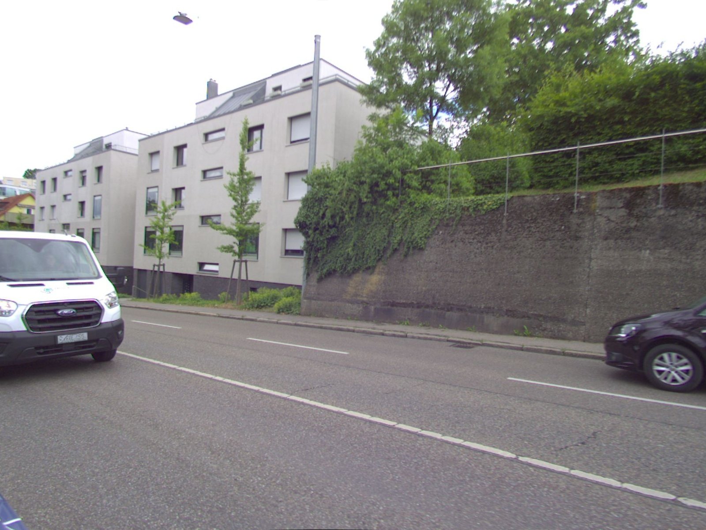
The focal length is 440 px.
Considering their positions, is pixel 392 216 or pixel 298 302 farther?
pixel 298 302

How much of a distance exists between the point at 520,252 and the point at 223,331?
7988 millimetres

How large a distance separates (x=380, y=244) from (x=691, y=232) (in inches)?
289

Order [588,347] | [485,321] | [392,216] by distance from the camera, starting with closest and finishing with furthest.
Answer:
[588,347] < [485,321] < [392,216]

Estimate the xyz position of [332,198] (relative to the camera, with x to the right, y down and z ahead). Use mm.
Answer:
(-718, -2190, 15019)

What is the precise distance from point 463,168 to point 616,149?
13.7 ft

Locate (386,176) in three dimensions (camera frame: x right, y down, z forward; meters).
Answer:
(1.07, -2.76, 14.14)

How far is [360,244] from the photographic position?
14.1 meters

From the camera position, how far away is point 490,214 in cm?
1183

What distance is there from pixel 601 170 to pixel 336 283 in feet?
27.9

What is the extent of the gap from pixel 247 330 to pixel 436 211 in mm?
6278

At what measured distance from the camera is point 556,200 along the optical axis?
10.8 m

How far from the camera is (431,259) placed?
12.7 m

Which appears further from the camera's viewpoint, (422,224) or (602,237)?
(422,224)

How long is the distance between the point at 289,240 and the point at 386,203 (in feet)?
33.3

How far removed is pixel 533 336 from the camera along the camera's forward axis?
10590mm

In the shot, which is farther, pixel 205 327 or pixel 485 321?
pixel 205 327

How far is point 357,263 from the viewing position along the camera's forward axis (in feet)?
46.0

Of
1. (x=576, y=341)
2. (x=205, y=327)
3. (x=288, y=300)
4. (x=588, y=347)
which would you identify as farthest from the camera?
(x=288, y=300)

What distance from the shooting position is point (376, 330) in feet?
39.4

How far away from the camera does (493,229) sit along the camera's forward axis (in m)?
11.7

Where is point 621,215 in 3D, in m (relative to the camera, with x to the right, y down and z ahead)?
(5.81, -1.05, 9.93)

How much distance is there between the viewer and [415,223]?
13.1 meters
